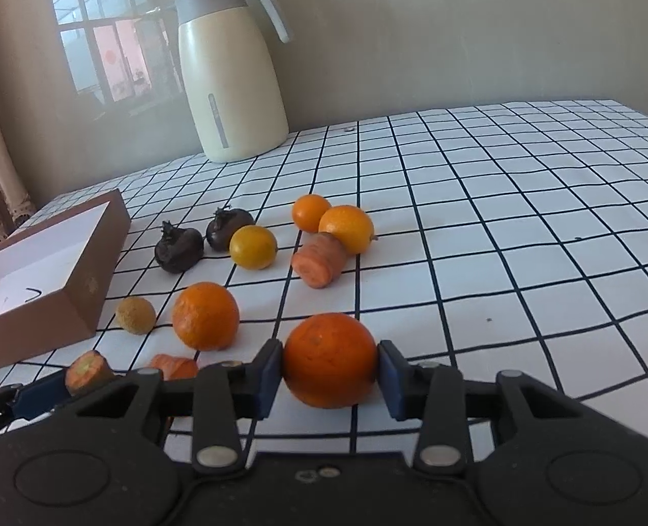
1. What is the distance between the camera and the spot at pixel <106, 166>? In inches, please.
Looks like 25.5 in.
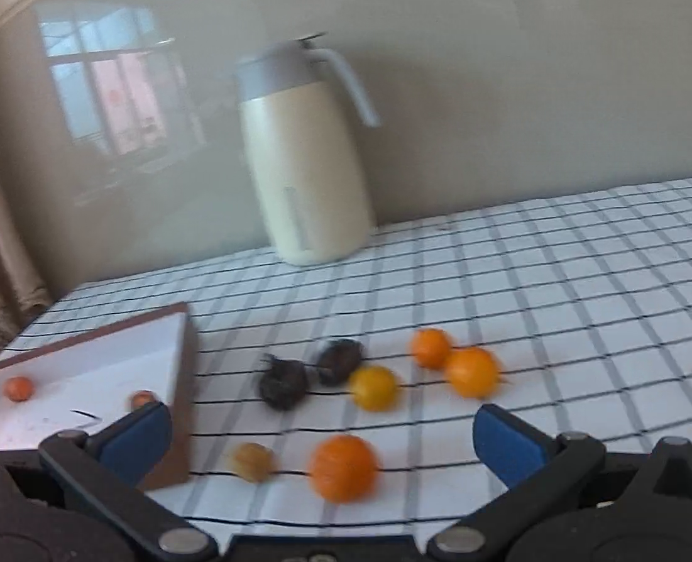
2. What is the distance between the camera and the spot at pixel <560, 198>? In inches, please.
Looks like 22.8 in.
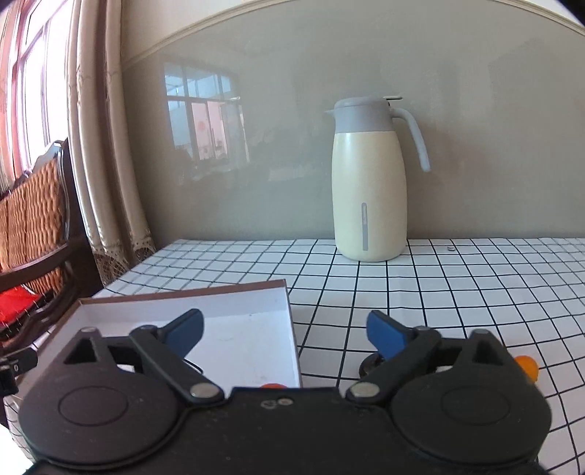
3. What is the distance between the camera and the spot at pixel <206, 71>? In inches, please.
Looks like 20.0 in.
